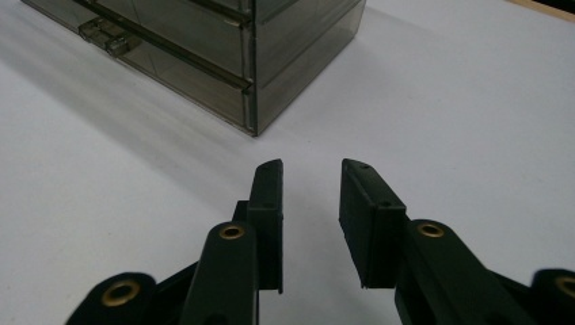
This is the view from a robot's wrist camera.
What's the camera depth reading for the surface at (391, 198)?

The camera is 7.5 centimeters from the surface at (391, 198).

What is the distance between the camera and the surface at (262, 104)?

I'd say 15.6 centimeters.

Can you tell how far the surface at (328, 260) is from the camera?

Close to 13.5 centimeters.

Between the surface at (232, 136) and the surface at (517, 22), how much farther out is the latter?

Roughly 9.2 centimeters.

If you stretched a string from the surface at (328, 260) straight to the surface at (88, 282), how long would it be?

Looks like 10.4 centimeters.

